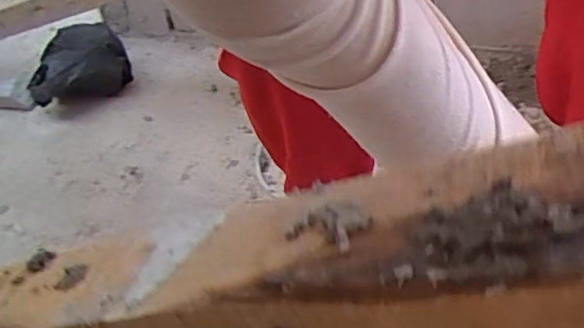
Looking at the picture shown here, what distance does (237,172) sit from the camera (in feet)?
3.483

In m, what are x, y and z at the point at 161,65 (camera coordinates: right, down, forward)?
(-0.278, -0.210, 1.295)

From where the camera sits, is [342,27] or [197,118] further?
[197,118]

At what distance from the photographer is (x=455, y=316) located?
0.132 m

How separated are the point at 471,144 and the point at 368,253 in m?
0.244

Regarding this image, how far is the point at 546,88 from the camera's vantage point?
515 mm

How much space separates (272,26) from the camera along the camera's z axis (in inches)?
11.35

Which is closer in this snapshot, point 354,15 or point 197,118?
point 354,15

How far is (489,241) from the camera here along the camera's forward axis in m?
0.125

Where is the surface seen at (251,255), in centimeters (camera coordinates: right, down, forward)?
(-1.1, 2.4, 15.9)

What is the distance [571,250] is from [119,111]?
1142mm

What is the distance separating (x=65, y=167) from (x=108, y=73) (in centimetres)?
22.8

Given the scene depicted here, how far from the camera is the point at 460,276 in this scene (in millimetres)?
126

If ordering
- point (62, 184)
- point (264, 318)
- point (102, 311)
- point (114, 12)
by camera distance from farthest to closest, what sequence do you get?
1. point (114, 12)
2. point (62, 184)
3. point (102, 311)
4. point (264, 318)

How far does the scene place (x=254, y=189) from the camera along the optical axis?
1032 millimetres

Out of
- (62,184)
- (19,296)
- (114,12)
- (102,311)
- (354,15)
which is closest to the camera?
(102,311)

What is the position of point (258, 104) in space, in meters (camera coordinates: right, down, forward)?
(-0.033, -0.058, 0.592)

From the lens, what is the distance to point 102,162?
1098 millimetres

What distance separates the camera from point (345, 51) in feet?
1.027

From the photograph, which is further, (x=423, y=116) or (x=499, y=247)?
(x=423, y=116)

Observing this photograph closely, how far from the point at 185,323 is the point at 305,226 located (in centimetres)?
4.0
